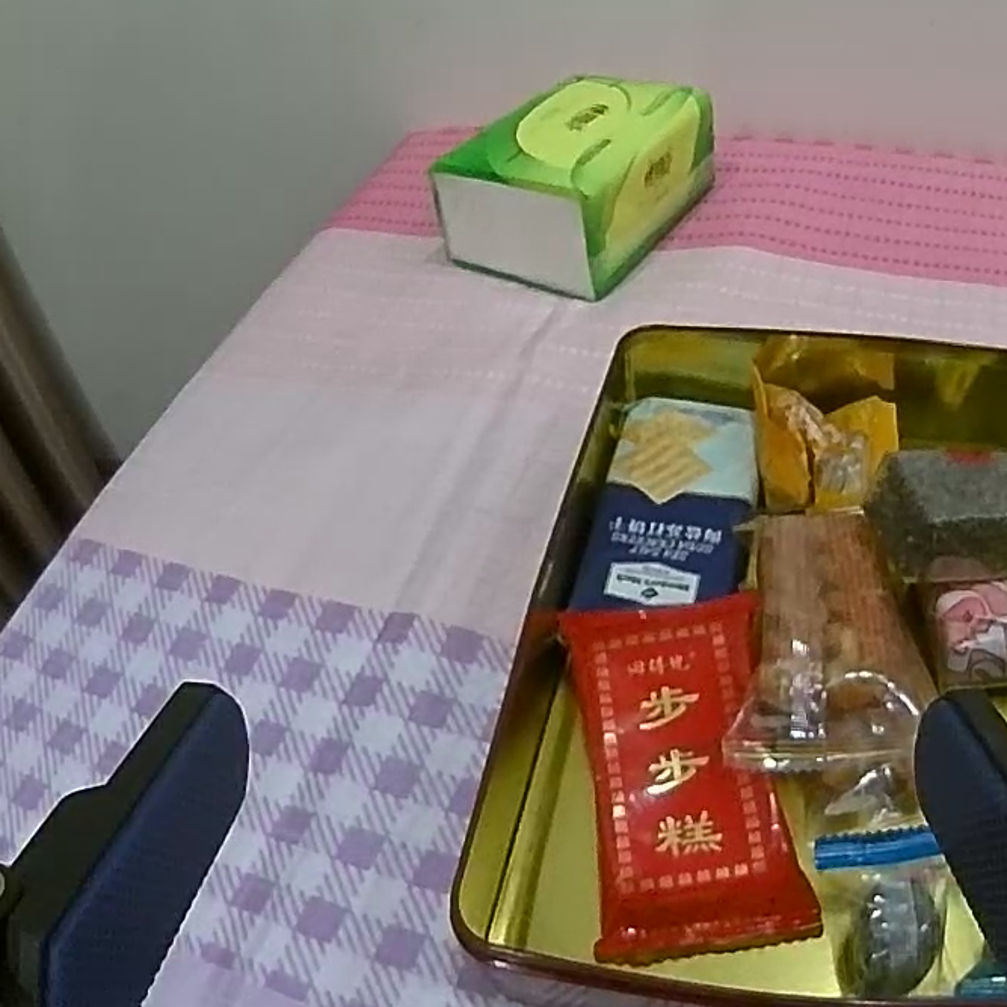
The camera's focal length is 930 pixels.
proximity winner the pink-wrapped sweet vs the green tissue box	the pink-wrapped sweet
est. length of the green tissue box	16.2 cm
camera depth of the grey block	25.5 cm
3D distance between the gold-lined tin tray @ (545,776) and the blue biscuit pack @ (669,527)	9.6 cm
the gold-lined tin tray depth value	26.7 cm
